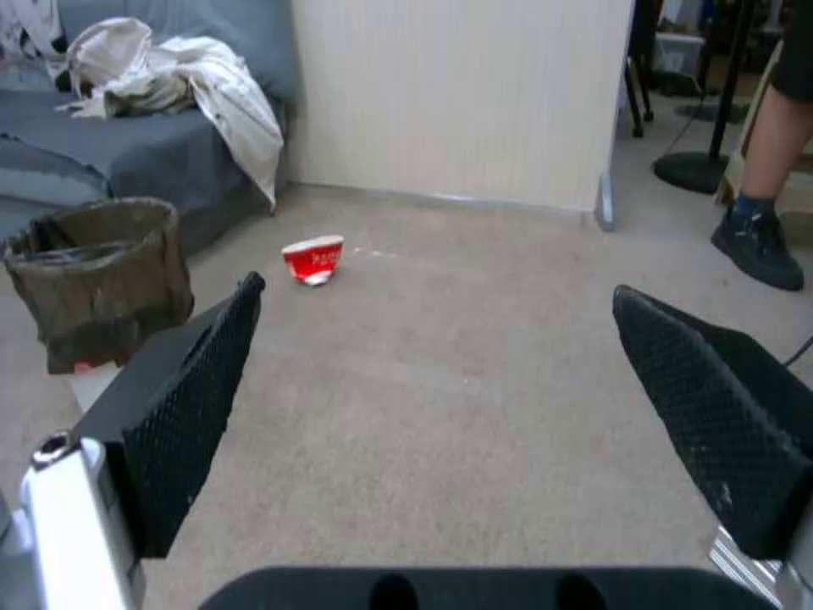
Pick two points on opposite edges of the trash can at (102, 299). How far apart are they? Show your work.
Real size: about 27.1 cm
Endpoints: (84, 204), (114, 361)
Size in pixels = sqrt((114 - 84)^2 + (361 - 204)^2) = 160 px
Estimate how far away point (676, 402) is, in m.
0.094
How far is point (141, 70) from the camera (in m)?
1.297
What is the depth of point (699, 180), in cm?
154.6
